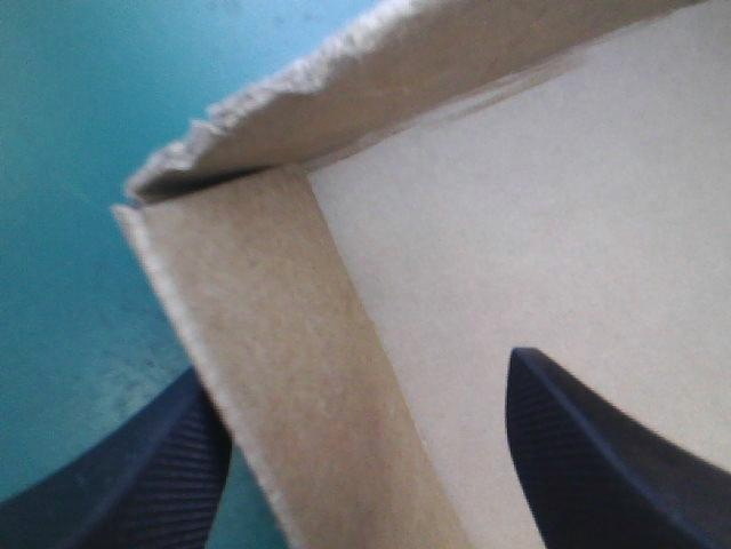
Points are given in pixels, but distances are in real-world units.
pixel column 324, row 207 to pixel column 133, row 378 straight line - 0.09 m
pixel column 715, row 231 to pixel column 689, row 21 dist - 0.07 m
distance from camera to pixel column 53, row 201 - 0.19 m
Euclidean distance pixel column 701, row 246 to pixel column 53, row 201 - 0.22 m
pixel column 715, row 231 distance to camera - 0.20 m
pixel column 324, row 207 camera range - 0.19 m
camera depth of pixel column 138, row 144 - 0.19 m
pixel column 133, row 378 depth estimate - 0.21 m
